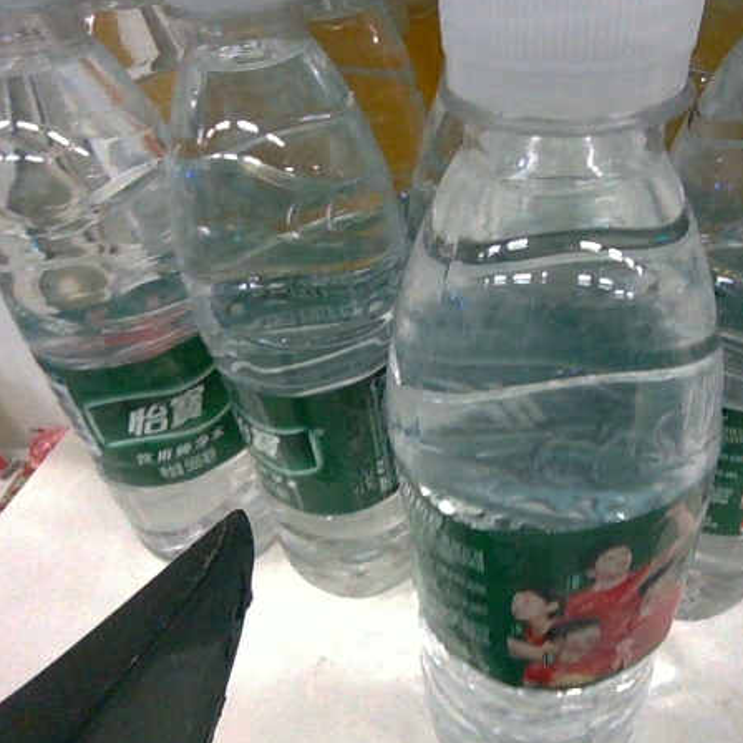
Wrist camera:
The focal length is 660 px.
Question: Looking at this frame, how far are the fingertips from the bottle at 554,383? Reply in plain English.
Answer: Straight-line range from the fingertips to the bottle at 554,383: 0.024 m.

